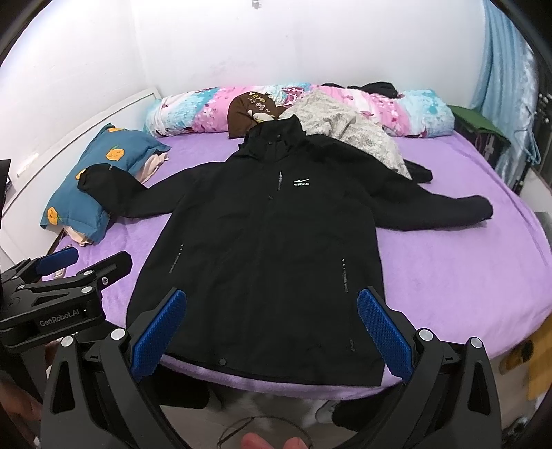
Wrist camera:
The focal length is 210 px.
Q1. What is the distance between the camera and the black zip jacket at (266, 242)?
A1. Somewhere near 484 millimeters.

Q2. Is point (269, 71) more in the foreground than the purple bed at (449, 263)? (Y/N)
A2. N

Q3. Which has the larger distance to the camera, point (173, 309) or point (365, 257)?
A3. That would be point (365, 257).

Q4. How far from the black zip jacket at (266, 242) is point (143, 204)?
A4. About 481 millimeters, straight-line.

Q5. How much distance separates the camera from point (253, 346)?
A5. Somewhere near 339 millimeters.

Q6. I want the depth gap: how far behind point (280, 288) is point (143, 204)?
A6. Point (143, 204) is 235 millimeters farther back.

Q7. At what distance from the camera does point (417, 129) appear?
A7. The depth is 852 millimeters.

